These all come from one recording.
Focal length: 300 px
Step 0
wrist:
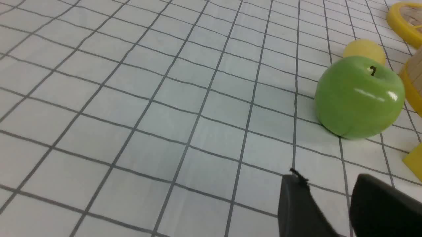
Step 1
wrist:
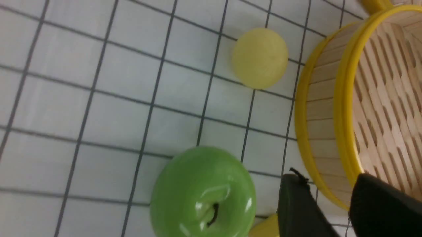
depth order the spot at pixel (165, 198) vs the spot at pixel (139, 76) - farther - the spot at pixel (139, 76)
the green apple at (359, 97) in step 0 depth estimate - 26.7 centimetres
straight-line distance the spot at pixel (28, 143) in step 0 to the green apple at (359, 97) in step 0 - 27.8 centimetres
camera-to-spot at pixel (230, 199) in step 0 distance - 23.3 centimetres
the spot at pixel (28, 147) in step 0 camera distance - 22.7 centimetres
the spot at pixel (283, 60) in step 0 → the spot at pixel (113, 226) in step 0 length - 28.8 centimetres
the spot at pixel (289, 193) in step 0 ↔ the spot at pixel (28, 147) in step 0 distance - 20.9 centimetres
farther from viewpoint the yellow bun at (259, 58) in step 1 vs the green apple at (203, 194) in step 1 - the yellow bun
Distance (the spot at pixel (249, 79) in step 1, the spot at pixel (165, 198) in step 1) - 14.2 centimetres
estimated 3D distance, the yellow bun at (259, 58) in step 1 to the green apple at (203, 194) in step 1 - 14.1 centimetres
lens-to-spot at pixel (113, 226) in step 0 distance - 20.2 centimetres
